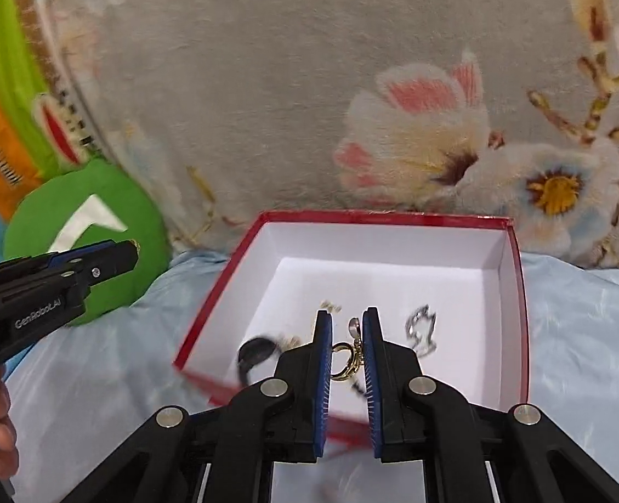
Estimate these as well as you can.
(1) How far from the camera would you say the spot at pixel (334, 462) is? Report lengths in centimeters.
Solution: 28.6 centimeters
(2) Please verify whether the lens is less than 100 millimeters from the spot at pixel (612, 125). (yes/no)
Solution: no
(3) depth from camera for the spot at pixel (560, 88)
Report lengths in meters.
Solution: 0.223 meters
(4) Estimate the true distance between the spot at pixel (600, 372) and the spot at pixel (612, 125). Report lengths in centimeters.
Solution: 26.8 centimeters
